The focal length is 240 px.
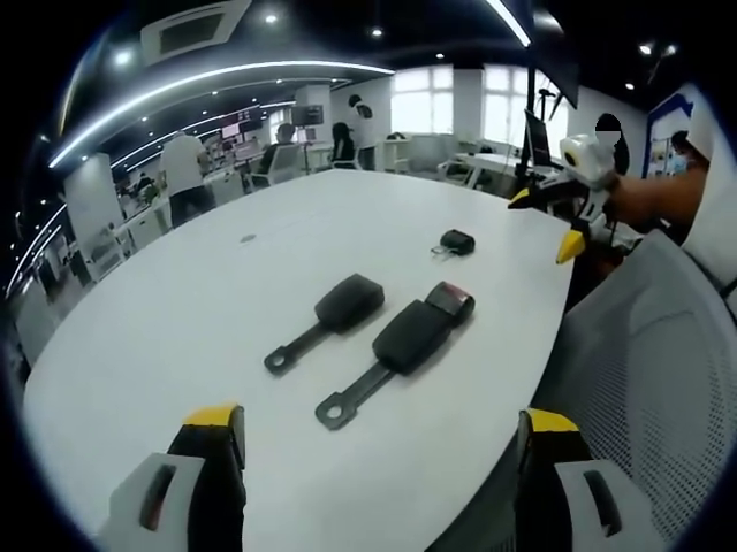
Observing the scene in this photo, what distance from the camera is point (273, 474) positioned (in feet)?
0.47

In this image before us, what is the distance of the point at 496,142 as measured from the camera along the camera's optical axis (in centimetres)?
345.4

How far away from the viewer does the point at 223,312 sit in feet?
0.98

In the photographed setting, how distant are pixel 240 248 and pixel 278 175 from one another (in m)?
1.87

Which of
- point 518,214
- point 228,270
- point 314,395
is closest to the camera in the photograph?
point 314,395

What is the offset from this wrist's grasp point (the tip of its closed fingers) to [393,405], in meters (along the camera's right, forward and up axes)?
(0.010, 0.085, -0.042)

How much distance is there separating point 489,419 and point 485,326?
0.391 feet

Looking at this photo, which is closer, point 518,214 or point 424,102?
point 518,214

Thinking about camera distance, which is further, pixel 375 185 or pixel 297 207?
pixel 375 185

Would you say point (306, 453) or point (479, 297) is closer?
point (306, 453)

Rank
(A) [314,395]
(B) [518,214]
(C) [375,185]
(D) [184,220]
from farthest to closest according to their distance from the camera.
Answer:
(D) [184,220]
(C) [375,185]
(B) [518,214]
(A) [314,395]

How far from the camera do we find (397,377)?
0.22 m

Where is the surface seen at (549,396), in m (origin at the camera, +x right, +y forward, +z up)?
(0.186, 0.199, -0.113)

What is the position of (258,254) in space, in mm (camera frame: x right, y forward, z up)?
(-231, 428, 73)

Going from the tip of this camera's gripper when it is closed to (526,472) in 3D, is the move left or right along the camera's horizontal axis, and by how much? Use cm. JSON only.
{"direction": "right", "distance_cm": 4.6}

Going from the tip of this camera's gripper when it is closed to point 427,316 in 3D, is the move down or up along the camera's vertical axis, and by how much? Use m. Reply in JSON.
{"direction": "up", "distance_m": 0.034}

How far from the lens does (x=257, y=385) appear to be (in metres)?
0.21

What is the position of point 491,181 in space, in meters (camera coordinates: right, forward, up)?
(1.276, 2.342, 1.259)

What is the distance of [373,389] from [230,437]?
0.16 meters

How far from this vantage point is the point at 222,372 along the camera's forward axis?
0.22m

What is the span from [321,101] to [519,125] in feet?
15.11

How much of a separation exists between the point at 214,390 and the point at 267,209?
0.59 metres

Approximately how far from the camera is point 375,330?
0.27 metres

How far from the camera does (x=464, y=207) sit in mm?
602

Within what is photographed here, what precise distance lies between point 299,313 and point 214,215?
2.280ft

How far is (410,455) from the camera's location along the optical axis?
0.531 feet

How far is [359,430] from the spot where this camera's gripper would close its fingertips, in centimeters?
8.9
